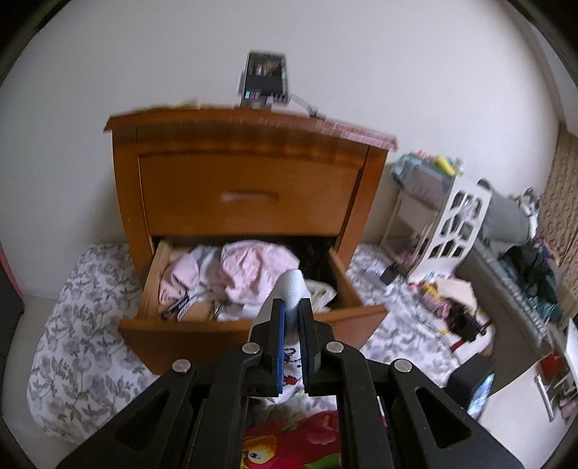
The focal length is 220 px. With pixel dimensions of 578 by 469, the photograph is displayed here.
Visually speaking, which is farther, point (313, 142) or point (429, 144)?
point (429, 144)

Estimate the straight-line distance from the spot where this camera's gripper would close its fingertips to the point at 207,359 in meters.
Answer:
0.225

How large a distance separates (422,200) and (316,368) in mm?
911

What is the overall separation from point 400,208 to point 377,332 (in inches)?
23.05

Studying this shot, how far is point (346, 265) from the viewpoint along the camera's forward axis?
51.6 cm

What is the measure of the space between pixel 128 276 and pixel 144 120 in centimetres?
56.6

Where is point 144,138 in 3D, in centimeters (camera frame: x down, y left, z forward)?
(-16.7, 21.9, 25.4)

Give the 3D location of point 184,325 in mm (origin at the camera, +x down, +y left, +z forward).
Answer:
(94, 126, 235)

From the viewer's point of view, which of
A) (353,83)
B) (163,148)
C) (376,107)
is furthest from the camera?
(376,107)

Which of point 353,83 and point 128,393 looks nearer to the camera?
point 128,393

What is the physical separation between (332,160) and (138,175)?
0.328m

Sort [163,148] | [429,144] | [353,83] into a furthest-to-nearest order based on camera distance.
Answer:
[429,144] → [353,83] → [163,148]

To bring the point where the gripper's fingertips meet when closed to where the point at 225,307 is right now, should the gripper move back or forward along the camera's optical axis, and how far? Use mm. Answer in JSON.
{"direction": "forward", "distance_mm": 231}

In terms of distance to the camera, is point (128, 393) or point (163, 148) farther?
point (128, 393)

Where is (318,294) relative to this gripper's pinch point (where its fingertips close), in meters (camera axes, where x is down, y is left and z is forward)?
(0.049, -0.055, 0.262)

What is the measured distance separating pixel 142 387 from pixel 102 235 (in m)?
0.672

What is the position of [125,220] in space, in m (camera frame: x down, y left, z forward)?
(-0.050, 0.291, 0.317)

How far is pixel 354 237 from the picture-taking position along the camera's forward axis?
0.469 meters

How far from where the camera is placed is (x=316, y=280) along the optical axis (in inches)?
17.62

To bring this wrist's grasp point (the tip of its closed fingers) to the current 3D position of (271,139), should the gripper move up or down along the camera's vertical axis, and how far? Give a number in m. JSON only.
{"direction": "up", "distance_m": 0.204}

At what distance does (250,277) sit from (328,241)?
0.638 feet

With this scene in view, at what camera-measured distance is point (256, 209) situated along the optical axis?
0.386 metres

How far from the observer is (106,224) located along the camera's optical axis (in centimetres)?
66.7

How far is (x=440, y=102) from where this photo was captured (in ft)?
2.111

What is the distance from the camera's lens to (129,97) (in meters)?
0.438

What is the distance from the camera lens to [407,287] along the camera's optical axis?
30.82 inches

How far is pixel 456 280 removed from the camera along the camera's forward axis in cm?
76.6
